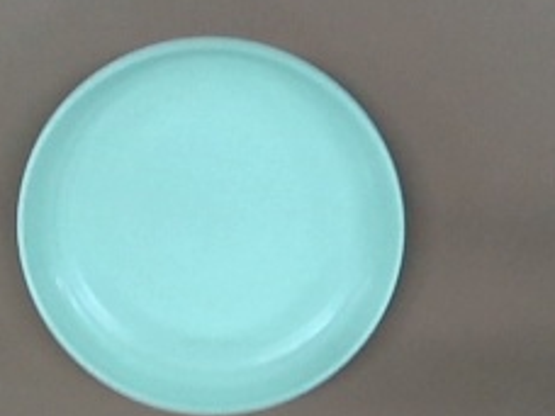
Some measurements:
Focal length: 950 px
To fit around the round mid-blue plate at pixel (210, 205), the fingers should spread 0.197 m.
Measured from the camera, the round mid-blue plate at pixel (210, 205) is 0.501 m away.
